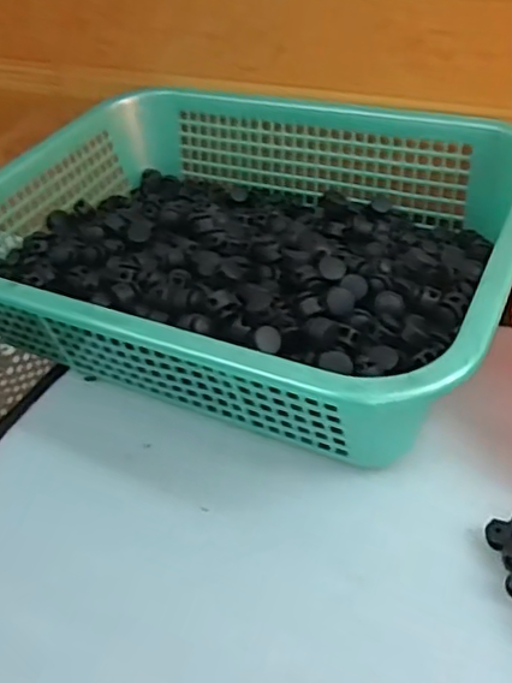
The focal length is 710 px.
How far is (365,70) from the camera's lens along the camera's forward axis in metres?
0.539

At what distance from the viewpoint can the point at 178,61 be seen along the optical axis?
62.2 cm

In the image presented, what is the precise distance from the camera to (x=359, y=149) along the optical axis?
1.896ft

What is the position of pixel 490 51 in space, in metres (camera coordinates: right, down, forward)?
(0.169, -0.209, 0.489)

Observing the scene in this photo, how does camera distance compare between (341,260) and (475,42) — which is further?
(475,42)

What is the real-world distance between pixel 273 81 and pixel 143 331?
0.308 m

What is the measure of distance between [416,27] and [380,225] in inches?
5.84

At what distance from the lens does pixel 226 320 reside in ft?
1.301

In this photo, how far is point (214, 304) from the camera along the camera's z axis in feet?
1.311

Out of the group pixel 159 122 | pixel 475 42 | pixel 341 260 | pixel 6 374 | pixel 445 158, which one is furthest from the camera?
pixel 6 374

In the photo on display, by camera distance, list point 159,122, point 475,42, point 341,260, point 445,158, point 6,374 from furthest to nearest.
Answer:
point 6,374 > point 159,122 > point 445,158 > point 475,42 > point 341,260

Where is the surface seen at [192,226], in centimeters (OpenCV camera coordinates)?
(-4.6, -8.4, 50.8)

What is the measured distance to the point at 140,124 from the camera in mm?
634

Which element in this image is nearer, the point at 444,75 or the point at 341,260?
the point at 341,260

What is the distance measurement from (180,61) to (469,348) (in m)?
0.412

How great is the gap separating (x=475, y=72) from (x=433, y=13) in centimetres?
5.5

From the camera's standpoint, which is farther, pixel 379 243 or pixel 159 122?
pixel 159 122

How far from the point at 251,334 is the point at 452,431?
144 millimetres

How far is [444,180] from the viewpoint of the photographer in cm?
55.4

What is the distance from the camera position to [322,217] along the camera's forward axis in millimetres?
563

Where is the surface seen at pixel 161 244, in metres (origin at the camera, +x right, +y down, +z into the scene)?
(-0.066, -0.068, 0.487)

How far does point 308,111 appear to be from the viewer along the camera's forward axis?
0.580 m

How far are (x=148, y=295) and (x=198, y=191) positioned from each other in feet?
0.799
